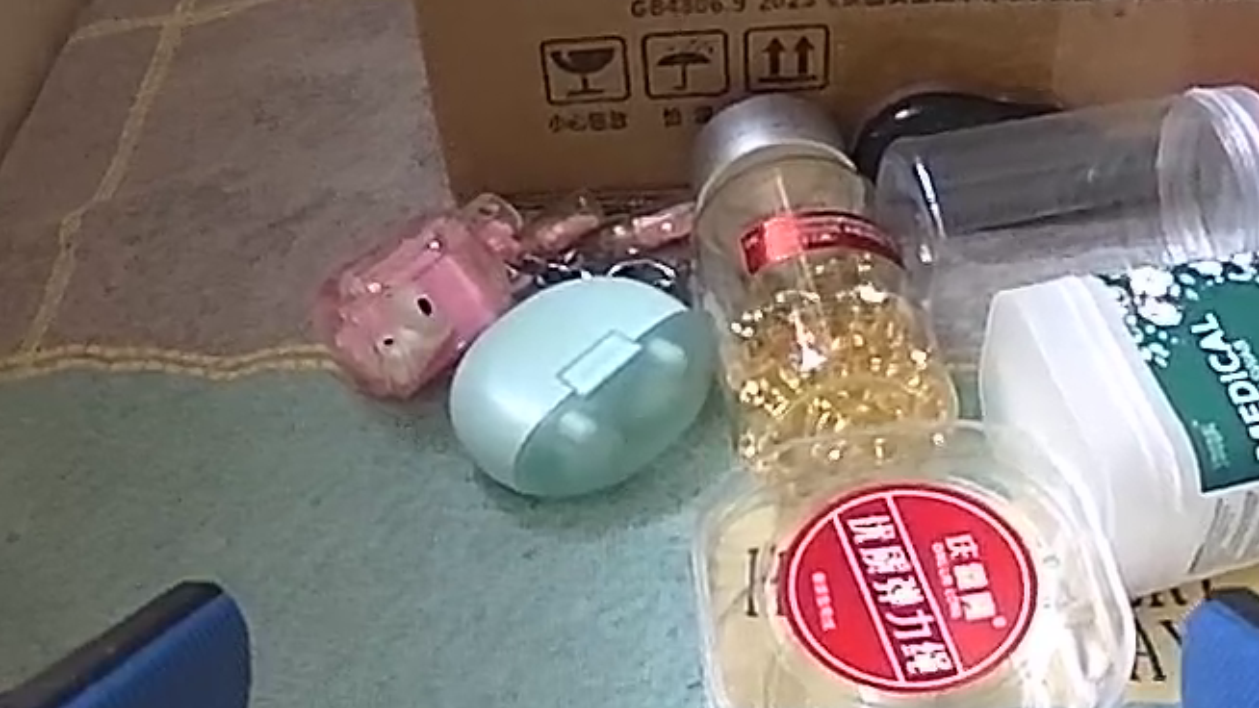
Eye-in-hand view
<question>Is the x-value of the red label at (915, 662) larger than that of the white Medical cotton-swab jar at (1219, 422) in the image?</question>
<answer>No</answer>
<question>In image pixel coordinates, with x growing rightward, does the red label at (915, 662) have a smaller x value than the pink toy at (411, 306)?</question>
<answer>No</answer>
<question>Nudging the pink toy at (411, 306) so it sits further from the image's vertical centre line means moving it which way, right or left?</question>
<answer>Left</answer>
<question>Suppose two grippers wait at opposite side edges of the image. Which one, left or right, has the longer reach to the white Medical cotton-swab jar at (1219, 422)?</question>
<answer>Left</answer>
